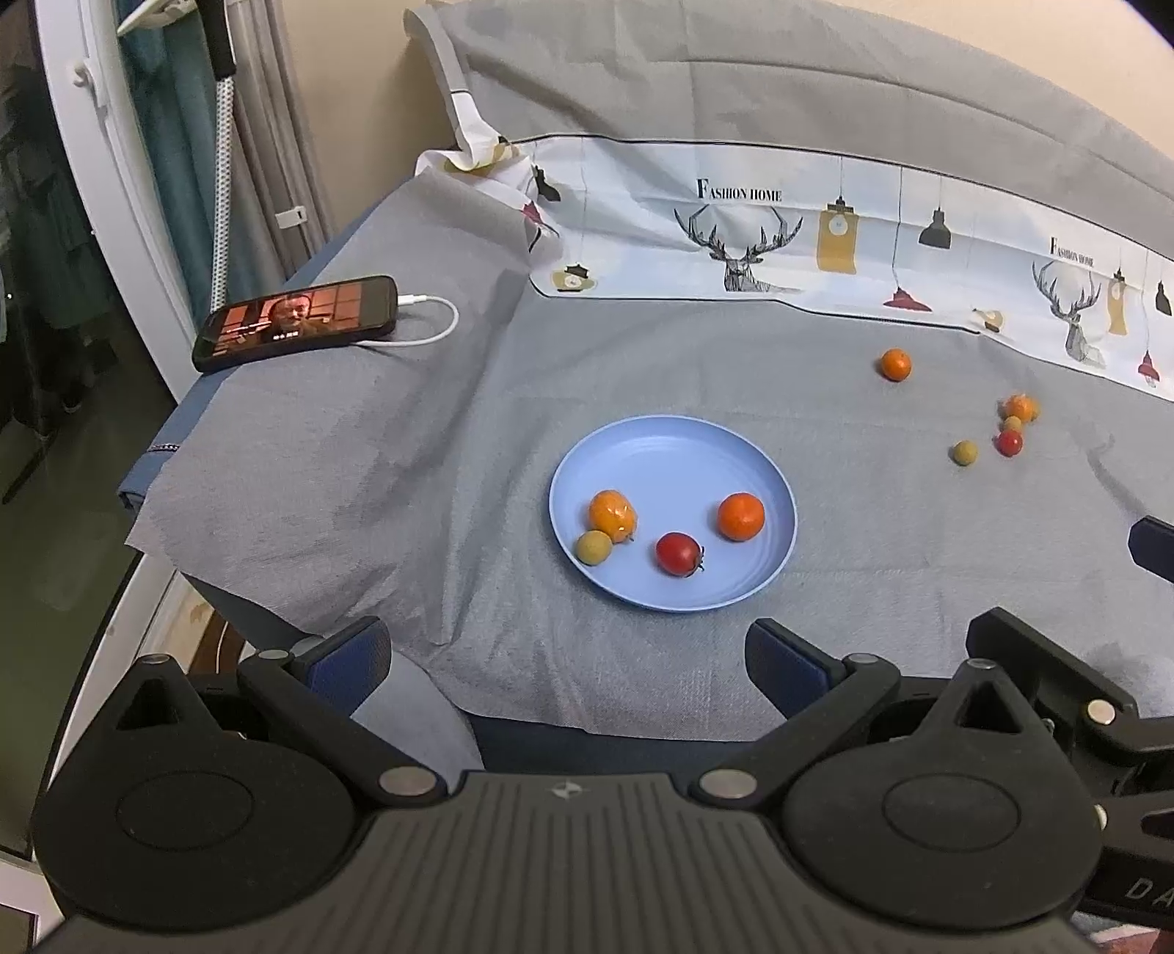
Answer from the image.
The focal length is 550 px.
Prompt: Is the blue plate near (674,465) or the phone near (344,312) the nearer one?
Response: phone

